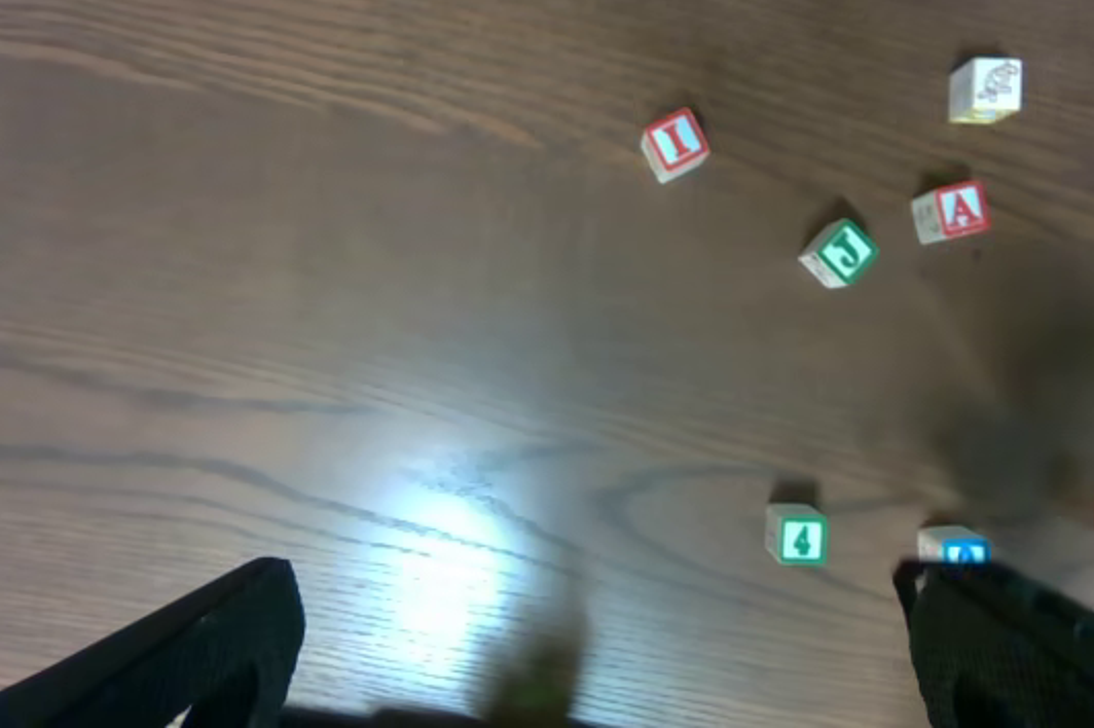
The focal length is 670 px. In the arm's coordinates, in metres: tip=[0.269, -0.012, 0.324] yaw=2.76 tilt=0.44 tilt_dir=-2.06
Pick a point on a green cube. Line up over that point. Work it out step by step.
Green cube: pixel (840, 249)
Going straight down, the gripper lands at: (573, 401)
Offset right in the picture ≈ 0.159 m
Offset up in the picture ≈ 0.094 m
Picture right, in the arm's axes = (cos(yaw), sin(yaw)) = (cos(2.76), sin(2.76)) = (-0.928, 0.372)
Picture up, in the arm's axes = (-sin(yaw), cos(yaw)) = (-0.372, -0.928)
Move = offset right × picture right + offset up × picture up = 0.159 × (-0.928, 0.372) + 0.094 × (-0.372, -0.928) = (-0.183, -0.028) m
New position = tip + move = (0.269, -0.012) + (-0.183, -0.028) = (0.086, -0.040) m
Distance to move = √((-0.183)² + (-0.028)²) = 0.185 m
Lined up already (within 0.02 m)? 0.185 ≥ 0.02, so no
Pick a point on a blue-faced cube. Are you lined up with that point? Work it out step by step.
Blue-faced cube: pixel (951, 543)
Going straight down, the gripper lands at: (573, 401)
Offset right in the picture ≈ 0.234 m
Offset up in the picture ≈ -0.086 m
Picture right, in the arm's axes = (cos(yaw), sin(yaw)) = (cos(2.76), sin(2.76)) = (-0.928, 0.372)
Picture up, in the arm's axes = (-sin(yaw), cos(yaw)) = (-0.372, -0.928)
Move = offset right × picture right + offset up × picture up = 0.234 × (-0.928, 0.372) + (-0.086) × (-0.372, -0.928) = (-0.185, 0.167) m
New position = tip + move = (0.269, -0.012) + (-0.185, 0.167) = (0.084, 0.155) m
Distance to move = √((-0.185)² + 0.167²) = 0.249 m
Lined up (within 0.02 m)? 0.249 ≥ 0.02, so no
